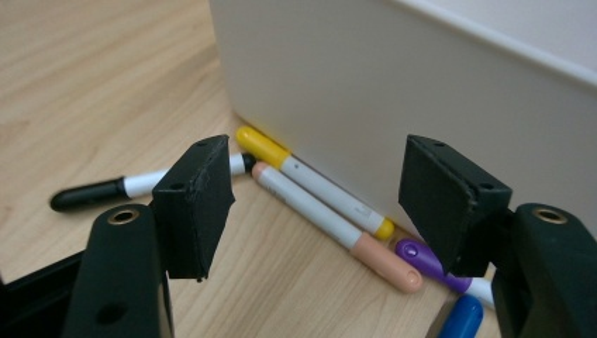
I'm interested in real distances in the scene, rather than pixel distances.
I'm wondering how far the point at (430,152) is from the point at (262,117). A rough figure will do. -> 15 cm
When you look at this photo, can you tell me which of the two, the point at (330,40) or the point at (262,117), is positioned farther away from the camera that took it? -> the point at (262,117)
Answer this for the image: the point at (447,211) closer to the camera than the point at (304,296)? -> yes
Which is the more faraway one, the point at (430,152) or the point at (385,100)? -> the point at (385,100)
